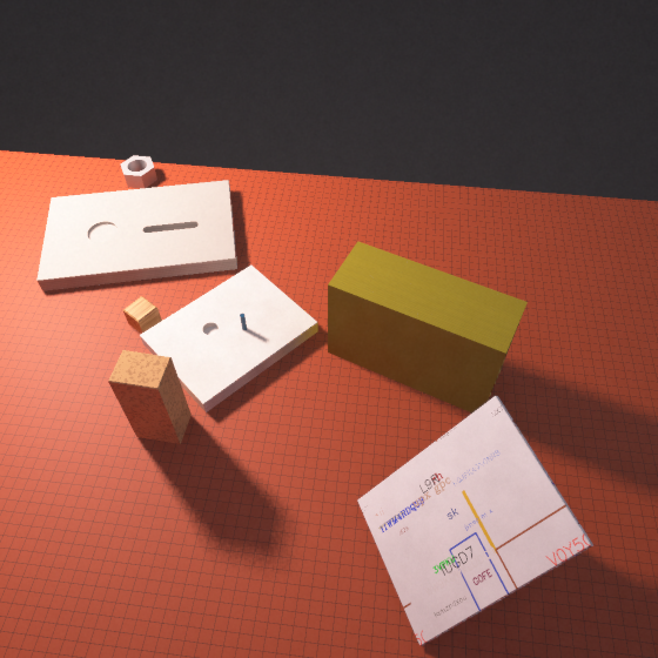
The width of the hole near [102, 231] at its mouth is 34 millimetres.
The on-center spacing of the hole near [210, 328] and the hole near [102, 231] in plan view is 198 millimetres.
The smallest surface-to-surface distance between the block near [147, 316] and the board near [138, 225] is 46 millimetres.
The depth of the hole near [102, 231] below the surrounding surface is 4 millimetres.
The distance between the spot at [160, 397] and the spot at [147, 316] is 153 millimetres.
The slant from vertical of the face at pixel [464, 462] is 46 deg.
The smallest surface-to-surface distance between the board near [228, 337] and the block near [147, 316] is 7 millimetres.
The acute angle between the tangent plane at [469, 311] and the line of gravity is 90 deg.
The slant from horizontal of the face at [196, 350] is 0 deg.
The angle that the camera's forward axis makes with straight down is 38 deg.
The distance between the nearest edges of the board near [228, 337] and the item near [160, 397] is 11 millimetres.
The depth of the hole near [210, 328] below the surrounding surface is 7 millimetres.
